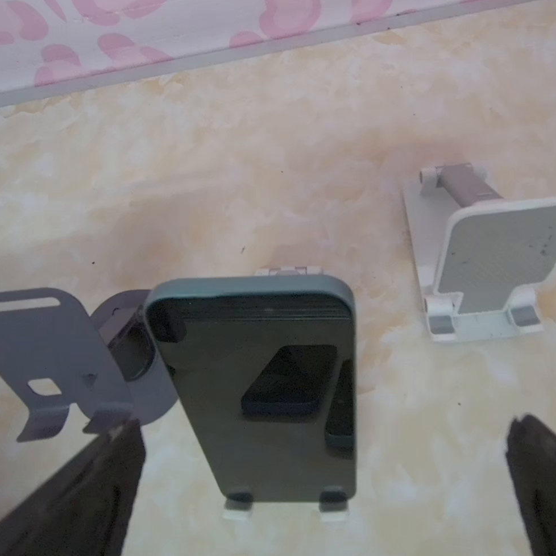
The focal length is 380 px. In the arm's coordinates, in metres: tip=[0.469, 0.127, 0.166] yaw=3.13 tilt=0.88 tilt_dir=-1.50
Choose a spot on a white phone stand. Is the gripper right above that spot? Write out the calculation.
White phone stand: at (490, 245)
Where the gripper would land: (335, 424)
Offset right in the image ≈ 0.076 m
Offset up in the image ≈ 0.073 m
Image right, in the arm's axes = (cos(yaw), sin(yaw)) = (cos(3.13), sin(3.13)) = (-1.000, 0.012)
Image up, in the arm's axes = (-sin(yaw), cos(yaw)) = (-0.012, -1.000)
Move = offset right × image right + offset up × image up = 0.076 × (-1.000, 0.012) + 0.073 × (-0.012, -1.000) = (-0.077, -0.072) m
Goal = tip + move = (0.469, 0.127) + (-0.077, -0.072) = (0.392, 0.055) m
Length of the move = √((-0.077)² + (-0.072)²) = 0.105 m
Lined up (within 0.02 m)? 0.105 ≥ 0.02, so no
